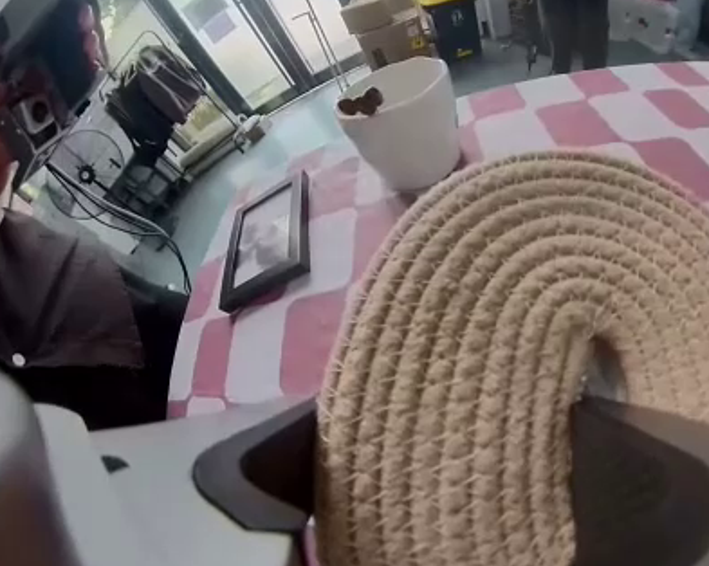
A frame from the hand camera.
Q: How much distance separates the camera from the spot at pixel column 235, row 354, in centimeters?
A: 27.1 cm.
Q: Taking depth into account, what's the distance between the spot at pixel column 282, row 33 and the spot at pixel column 352, row 62, in centimeters?
A: 75.9 cm.
Q: Please give distance of the spot at pixel column 235, row 354 from the spot at pixel column 639, row 74. (Unit: centimeters)
A: 56.2 cm.
Q: What's the camera depth reading for the spot at pixel column 269, row 63, in centimeters?
A: 238.6 cm.
Q: Work out how much farther the spot at pixel column 282, row 33 lies from the camera than the spot at pixel column 639, row 74 does. (Unit: centimeters)
A: 196.9 cm.
Q: Judge whether the spot at pixel column 352, row 62 lies more than 500 cm away from the camera.
A: No.
Q: is the spot at pixel column 239, row 242 closer than 20 cm to the camera
A: No.
